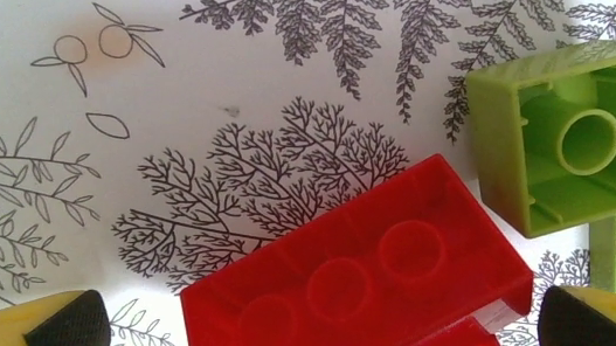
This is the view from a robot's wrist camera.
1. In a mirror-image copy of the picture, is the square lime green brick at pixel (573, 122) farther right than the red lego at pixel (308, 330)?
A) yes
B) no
B) no
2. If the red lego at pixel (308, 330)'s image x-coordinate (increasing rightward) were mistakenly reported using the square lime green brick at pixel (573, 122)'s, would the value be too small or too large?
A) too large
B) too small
A) too large
